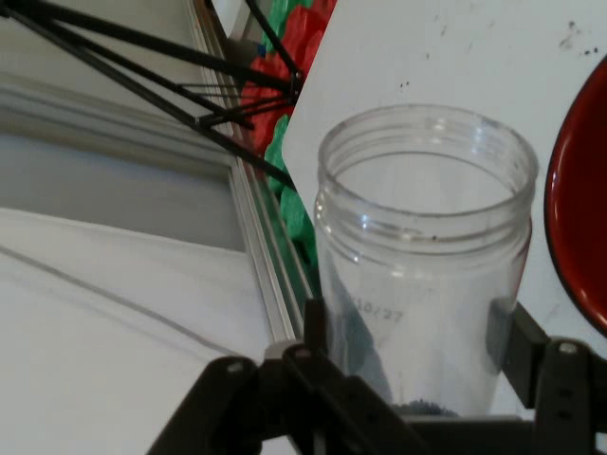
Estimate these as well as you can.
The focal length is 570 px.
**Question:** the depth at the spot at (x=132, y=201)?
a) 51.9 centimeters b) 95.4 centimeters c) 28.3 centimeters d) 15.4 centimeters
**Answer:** b

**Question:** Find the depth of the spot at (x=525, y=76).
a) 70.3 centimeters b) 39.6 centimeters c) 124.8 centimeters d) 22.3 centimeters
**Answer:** b

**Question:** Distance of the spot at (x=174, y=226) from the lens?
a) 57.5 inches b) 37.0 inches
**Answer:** b

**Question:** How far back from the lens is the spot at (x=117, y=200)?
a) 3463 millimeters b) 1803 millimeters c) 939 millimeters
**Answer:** c

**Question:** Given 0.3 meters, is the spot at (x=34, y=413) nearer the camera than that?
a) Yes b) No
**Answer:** b

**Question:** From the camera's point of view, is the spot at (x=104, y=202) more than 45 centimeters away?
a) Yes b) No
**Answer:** a

